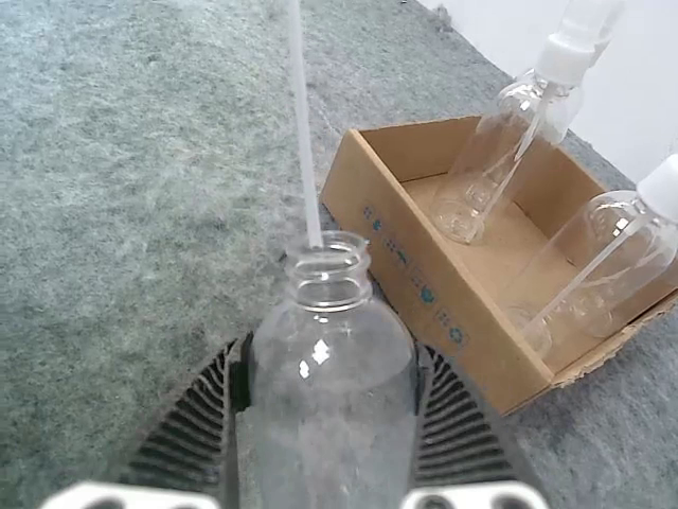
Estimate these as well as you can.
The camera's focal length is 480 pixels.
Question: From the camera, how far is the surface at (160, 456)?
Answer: 3.3 in.

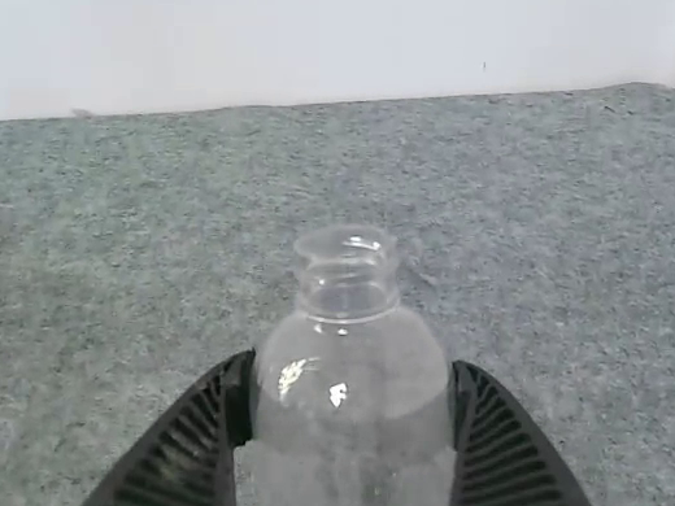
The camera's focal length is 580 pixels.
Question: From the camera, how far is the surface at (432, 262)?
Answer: 12.6 in.

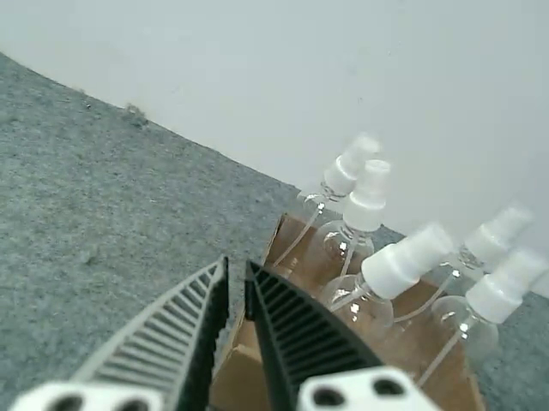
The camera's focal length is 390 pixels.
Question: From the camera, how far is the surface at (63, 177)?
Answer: 15.2 in.

